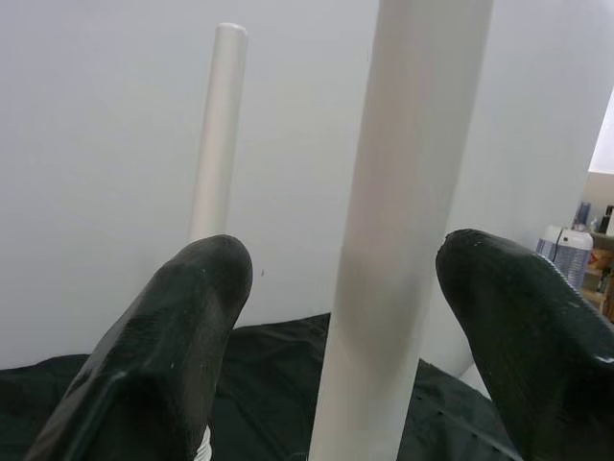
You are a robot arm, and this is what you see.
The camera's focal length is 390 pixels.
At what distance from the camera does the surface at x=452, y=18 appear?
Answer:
Roughly 9.0 centimetres.
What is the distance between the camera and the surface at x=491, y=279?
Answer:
Roughly 7.5 centimetres.
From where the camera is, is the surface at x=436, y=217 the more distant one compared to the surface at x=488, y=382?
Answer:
Yes.
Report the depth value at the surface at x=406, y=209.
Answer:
Roughly 9.9 centimetres.
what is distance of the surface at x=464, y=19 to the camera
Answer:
Roughly 9.1 centimetres.
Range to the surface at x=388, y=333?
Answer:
Roughly 10.4 centimetres.
